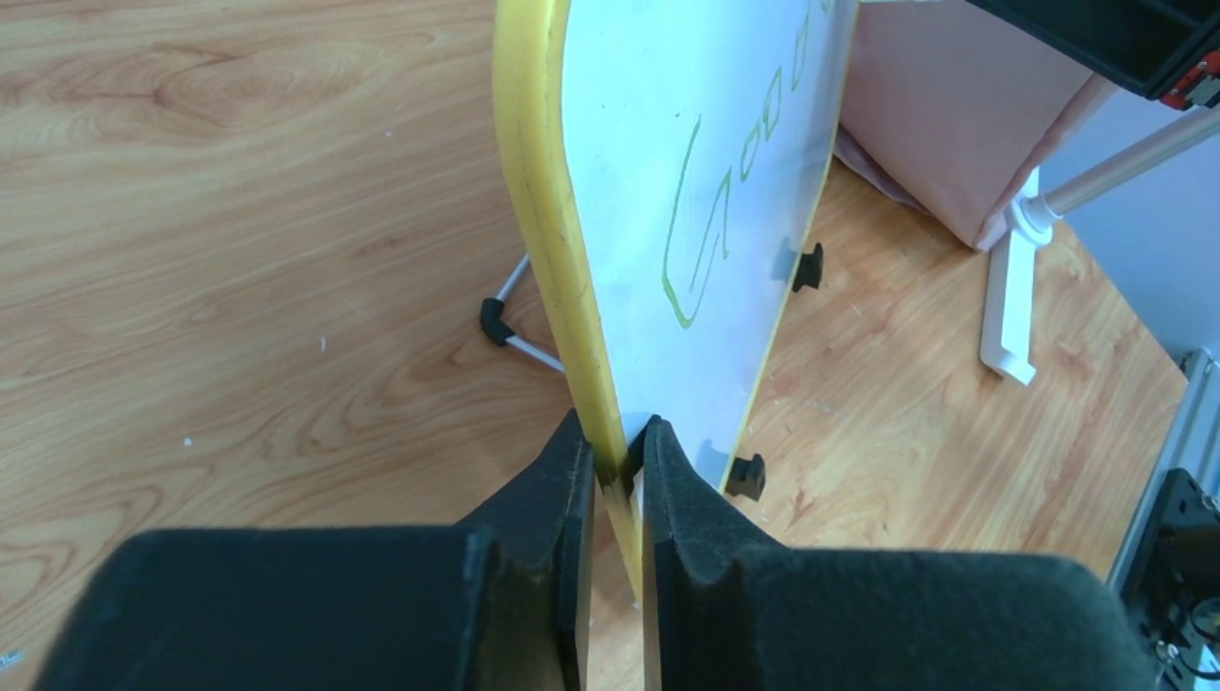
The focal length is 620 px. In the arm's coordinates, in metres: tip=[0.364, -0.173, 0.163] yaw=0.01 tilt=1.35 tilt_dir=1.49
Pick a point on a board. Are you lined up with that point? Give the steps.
Board: at (666, 100)
Where the gripper would land if it went straight down: (618, 429)
Offset right in the image ≈ -0.019 m (measured parallel to the ground, though from here the point appears right of the landing spot)
Offset up in the image ≈ 0.037 m
Image right, in the arm's axes = (cos(yaw), sin(yaw)) = (cos(0.01), sin(0.01)) = (1.000, 0.010)
Image up, in the arm's axes = (-sin(yaw), cos(yaw)) = (-0.010, 1.000)
Move = offset right × image right + offset up × image up = -0.019 × (1.000, 0.010) + 0.037 × (-0.010, 1.000) = (-0.019, 0.037) m
Goal = tip + move = (0.364, -0.173) + (-0.019, 0.037) = (0.345, -0.136) m
Distance to move = √((-0.019)² + 0.037²) = 0.042 m
Lined up (within 0.02 m)? 0.042 ≥ 0.02, so no
